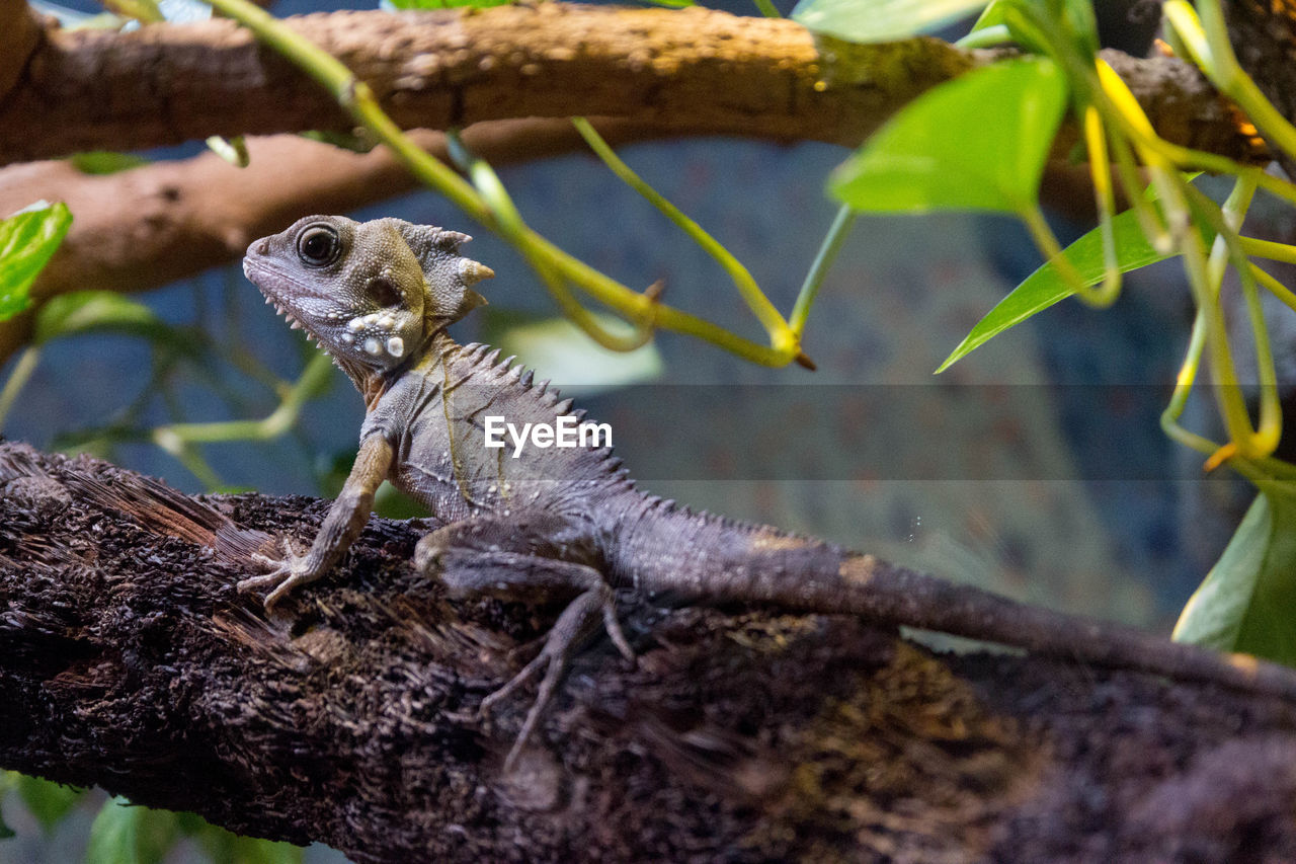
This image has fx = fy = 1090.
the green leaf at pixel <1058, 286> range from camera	28 centimetres
